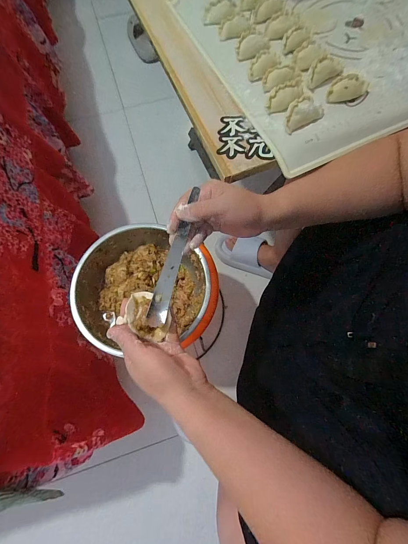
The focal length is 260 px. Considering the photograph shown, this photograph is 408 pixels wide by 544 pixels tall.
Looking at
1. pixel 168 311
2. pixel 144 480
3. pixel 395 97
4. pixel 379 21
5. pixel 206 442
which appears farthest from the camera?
pixel 144 480

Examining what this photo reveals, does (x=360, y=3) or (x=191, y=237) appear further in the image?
(x=360, y=3)

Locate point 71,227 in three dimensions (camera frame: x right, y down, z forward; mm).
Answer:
(-330, -111, 649)

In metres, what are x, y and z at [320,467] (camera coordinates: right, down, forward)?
(0.116, 0.193, 0.257)

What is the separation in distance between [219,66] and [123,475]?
903 mm

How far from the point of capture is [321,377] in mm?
426

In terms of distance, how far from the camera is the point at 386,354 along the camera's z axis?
1.222 ft

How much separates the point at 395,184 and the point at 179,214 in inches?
10.54

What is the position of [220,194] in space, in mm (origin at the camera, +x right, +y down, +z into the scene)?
(20, -90, 302)

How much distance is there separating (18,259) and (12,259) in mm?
12

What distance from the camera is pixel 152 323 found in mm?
315

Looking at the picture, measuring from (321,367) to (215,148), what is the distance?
1.252ft

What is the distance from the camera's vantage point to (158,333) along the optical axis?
33.5 cm

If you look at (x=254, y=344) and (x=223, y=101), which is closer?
(x=223, y=101)

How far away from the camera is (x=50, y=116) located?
765 mm

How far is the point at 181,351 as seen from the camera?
32.5cm

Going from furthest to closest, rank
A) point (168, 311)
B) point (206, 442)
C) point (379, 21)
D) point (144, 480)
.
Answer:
1. point (144, 480)
2. point (379, 21)
3. point (168, 311)
4. point (206, 442)

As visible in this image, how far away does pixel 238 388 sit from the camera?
59.4cm

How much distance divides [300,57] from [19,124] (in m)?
0.612

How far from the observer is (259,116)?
1.157 ft

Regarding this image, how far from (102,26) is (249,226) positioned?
157.4 centimetres

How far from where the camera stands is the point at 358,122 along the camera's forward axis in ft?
1.132

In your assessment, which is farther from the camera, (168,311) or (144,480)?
(144,480)
